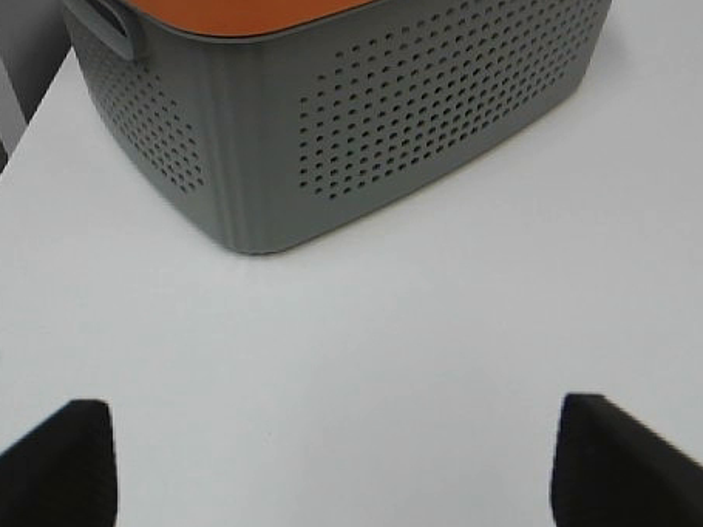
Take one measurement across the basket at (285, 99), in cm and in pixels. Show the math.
Actual span ≈ 34.8 cm
Opposite edges: (87, 83), (577, 83)
Apparent span = 577 - 87 = 490 px
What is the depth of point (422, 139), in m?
0.47
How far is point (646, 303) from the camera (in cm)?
45.5
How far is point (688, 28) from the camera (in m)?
0.66
